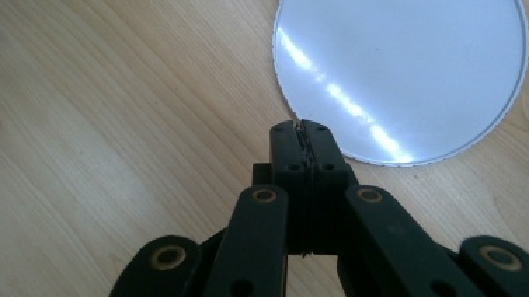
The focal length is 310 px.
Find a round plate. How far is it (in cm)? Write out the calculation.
Location: (402, 34)
Edge pixels: (275, 63), (526, 63)
Apparent span = 526 - 275 = 251 px
Physical span: about 16.6 cm
Distance = focal length * physical span / apparent span = 310 * 16.6 / 251 = 20.5 cm
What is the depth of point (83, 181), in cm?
23.4
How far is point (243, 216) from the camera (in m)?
0.064
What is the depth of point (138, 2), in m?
0.236
